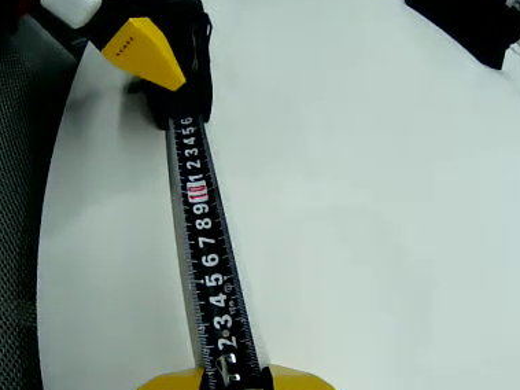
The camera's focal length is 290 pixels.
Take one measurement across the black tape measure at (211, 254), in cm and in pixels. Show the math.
Real size ≈ 2.5 cm
Edge pixels: (182, 261), (231, 250)
Size in pixels = √((231 - 182)² + (261 - 250)²) = 50 px
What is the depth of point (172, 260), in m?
0.151
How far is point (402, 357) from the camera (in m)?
0.123
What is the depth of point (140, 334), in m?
0.134
